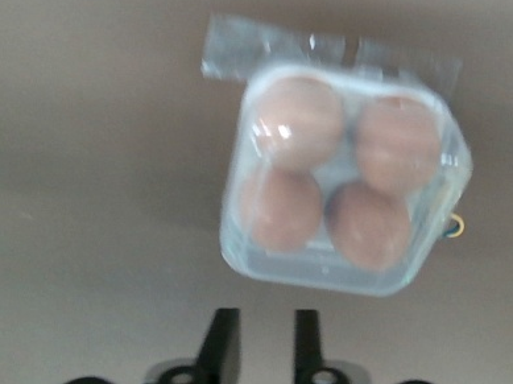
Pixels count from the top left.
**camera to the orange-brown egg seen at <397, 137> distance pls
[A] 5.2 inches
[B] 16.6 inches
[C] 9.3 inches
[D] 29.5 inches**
[C]

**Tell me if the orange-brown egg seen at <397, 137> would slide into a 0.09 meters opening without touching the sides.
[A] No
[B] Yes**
[B]

